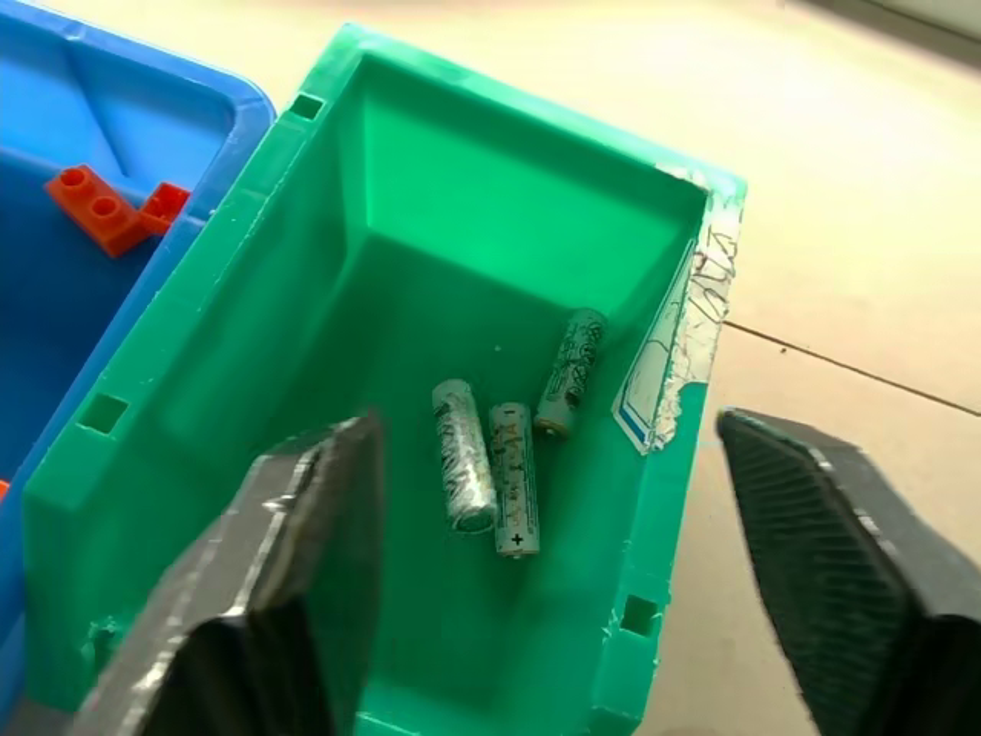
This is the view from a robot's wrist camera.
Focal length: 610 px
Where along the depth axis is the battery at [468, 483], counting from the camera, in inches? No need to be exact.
7 inches
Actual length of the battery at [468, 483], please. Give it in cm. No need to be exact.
5 centimetres
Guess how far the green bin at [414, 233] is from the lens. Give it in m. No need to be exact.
0.23 metres
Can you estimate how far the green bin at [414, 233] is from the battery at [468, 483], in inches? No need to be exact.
4 inches
